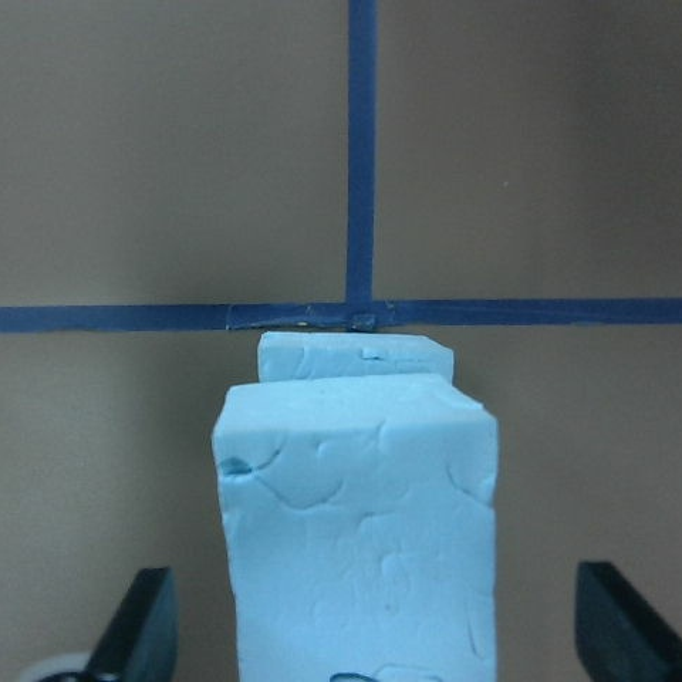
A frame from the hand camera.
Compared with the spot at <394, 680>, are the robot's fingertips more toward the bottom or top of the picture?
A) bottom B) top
B
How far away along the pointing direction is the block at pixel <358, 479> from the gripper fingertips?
0.9 cm
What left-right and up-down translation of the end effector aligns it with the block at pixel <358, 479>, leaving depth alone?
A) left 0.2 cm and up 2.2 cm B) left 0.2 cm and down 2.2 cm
A
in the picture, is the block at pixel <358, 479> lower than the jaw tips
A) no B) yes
A
